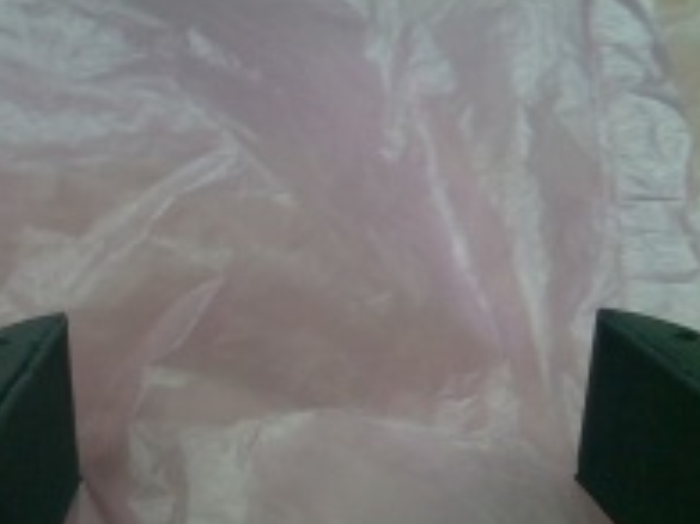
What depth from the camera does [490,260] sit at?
0.376 feet

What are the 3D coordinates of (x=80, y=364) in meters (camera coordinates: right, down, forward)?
(-0.033, 0.013, 0.093)

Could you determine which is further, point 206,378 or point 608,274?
point 608,274

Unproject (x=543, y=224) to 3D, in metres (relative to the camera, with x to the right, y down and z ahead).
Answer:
(0.029, -0.006, 0.122)

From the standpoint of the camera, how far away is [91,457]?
8.7 cm

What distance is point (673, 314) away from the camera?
11.4cm

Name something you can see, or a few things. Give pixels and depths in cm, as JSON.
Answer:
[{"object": "bag", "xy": [41, 141], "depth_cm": 13.1}]

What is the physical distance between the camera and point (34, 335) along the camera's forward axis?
8.1 centimetres

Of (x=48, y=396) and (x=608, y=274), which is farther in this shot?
(x=608, y=274)

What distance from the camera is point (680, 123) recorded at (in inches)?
5.89

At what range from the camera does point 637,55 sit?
0.529 feet

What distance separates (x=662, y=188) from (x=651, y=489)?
0.218 feet

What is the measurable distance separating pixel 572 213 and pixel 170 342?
6.5 cm

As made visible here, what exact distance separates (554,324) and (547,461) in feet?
0.065

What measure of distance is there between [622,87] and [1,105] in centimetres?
11.3

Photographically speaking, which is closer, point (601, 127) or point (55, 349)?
point (55, 349)

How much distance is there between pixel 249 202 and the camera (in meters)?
0.130

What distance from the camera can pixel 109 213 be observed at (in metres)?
0.125
